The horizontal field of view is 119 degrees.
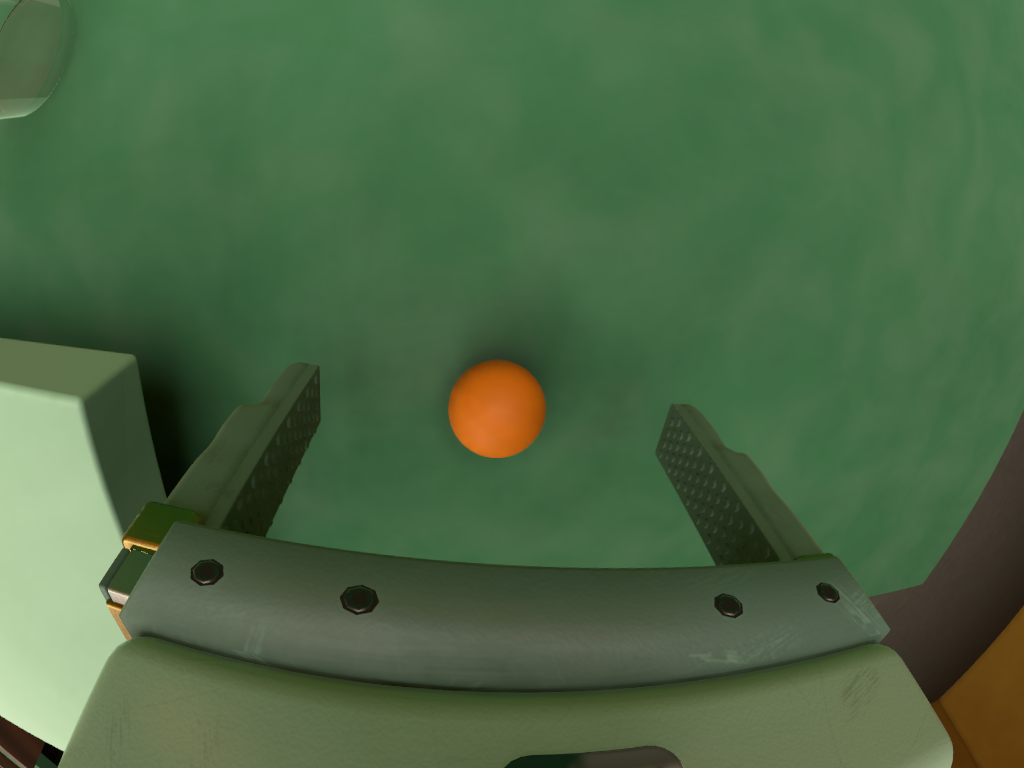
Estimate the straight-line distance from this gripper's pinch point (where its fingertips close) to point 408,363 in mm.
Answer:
45

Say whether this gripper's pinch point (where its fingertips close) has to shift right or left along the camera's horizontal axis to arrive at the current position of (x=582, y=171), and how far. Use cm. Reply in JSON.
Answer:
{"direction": "right", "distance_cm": 2.8}

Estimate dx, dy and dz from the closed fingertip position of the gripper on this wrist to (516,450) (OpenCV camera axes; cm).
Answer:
(0.6, 1.3, 1.1)

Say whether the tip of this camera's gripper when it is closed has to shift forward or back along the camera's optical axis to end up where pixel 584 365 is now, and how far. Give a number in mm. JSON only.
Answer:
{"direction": "forward", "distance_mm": 32}

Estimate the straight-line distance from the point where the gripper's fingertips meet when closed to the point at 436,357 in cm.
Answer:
3.9

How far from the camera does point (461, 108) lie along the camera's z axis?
5.55 inches

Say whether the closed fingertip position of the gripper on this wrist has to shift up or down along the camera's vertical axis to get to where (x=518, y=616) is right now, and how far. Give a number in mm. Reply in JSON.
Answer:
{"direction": "down", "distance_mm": 20}

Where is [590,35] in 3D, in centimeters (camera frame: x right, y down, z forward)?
(2.6, -11.4, 13.2)

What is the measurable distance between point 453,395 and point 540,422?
3.0 cm

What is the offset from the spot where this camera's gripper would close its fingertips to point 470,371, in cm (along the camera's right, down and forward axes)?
(-0.9, -1.3, 1.2)

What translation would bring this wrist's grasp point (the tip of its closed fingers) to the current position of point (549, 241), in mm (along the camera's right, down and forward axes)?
(17, -57, 11)

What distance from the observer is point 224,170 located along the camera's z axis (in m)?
0.140

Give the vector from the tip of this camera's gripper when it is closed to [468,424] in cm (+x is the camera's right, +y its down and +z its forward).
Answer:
(-1.0, 0.4, 0.5)

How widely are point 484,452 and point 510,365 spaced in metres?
0.030

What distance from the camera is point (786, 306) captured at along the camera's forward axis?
180 millimetres

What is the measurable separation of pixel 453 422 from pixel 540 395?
3.0 centimetres

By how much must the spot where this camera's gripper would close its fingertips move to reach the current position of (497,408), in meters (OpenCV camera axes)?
(0.000, -0.001, 0.002)

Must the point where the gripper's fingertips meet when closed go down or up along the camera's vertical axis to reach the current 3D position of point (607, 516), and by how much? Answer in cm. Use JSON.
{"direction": "down", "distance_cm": 5.2}

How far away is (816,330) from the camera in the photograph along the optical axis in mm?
186

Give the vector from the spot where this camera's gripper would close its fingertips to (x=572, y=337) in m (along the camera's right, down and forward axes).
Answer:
(0.027, -0.026, 0.027)
